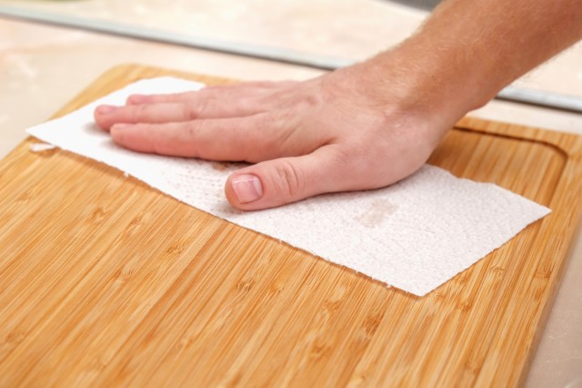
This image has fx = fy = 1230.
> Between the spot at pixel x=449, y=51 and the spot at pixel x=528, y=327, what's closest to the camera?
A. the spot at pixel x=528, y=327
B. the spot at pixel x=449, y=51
A
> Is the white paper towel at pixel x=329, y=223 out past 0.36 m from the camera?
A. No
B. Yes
B
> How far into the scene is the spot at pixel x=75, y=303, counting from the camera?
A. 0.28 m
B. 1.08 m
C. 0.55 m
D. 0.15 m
C
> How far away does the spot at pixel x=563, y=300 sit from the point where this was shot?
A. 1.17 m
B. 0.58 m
B
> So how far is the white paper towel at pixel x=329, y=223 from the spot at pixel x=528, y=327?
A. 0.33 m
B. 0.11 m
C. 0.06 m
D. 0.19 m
B
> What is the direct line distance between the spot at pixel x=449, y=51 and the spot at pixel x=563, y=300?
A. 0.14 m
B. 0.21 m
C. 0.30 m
A
